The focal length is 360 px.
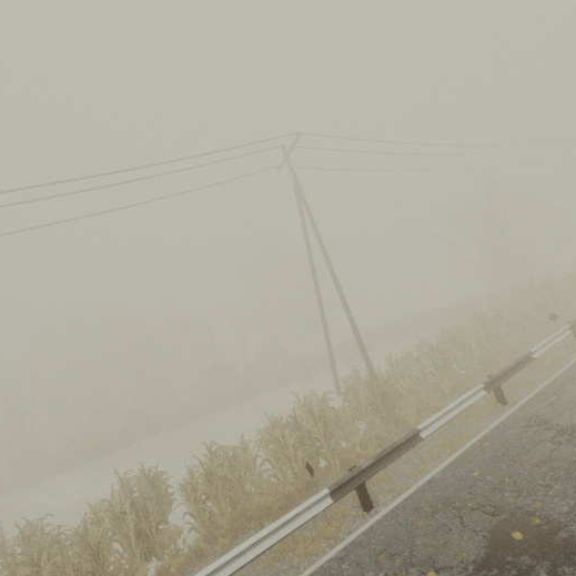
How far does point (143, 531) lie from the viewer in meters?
8.66

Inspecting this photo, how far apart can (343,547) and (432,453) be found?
3.49 metres

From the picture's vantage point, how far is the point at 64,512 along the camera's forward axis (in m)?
17.1

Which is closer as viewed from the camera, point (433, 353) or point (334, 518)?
point (334, 518)

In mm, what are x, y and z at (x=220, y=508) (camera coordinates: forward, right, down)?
(8251, -1590, 5246)

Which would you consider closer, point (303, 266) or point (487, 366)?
point (487, 366)

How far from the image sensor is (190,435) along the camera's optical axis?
24260 mm

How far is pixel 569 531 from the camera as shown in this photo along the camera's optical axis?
14.0 ft

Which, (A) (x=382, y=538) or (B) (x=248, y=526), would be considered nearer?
(A) (x=382, y=538)

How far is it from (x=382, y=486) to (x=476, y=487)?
2.22 m

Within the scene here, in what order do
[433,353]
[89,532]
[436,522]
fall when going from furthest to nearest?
[433,353], [89,532], [436,522]

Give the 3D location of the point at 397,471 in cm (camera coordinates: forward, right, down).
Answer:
(797, 253, 424)

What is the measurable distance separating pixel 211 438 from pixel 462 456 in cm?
1694

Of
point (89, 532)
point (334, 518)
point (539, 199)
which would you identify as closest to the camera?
point (334, 518)

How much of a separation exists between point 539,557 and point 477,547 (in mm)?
744

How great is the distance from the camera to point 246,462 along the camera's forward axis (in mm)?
10139

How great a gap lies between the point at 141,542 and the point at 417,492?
6810 millimetres

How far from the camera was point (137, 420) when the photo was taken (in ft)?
101

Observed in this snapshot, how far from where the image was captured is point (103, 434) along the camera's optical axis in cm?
2995

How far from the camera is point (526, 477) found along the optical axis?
5.64m
